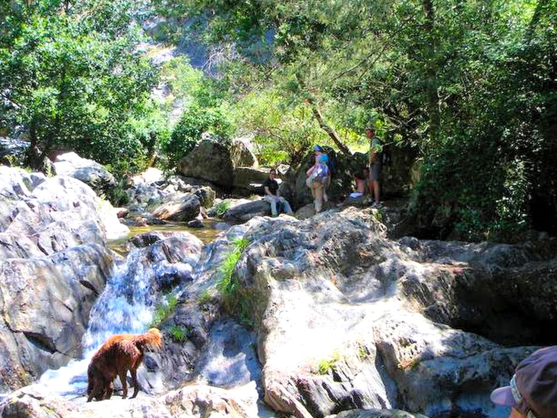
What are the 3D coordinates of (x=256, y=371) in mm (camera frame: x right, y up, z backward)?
(-239, -1769, -7071)

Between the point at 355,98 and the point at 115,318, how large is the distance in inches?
275

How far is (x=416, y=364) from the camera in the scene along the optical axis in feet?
19.1

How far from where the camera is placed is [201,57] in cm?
4617

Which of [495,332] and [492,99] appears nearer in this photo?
[495,332]

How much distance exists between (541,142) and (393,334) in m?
4.59

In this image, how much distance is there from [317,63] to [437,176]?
533 centimetres

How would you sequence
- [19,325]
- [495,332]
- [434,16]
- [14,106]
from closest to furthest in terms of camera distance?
[495,332], [19,325], [434,16], [14,106]

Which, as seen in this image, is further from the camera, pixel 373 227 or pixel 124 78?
pixel 124 78

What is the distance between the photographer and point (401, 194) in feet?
53.9

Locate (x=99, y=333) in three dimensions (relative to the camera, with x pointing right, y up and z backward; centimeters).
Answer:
(-277, -193, -1009)

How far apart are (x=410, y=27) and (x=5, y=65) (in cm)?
1683

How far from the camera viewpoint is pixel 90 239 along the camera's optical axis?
14.4m

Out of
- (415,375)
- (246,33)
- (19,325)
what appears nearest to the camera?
(415,375)

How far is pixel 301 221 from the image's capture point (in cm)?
941

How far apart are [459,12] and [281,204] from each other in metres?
8.95

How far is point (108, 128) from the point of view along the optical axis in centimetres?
2656

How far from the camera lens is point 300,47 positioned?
59.2 feet

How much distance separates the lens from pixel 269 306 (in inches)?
286

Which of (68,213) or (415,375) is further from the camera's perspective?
(68,213)

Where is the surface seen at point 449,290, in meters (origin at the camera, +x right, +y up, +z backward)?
(1.93, -0.92, -7.29)

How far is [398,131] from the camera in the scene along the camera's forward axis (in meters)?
15.2

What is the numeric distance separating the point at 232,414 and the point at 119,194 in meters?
18.8
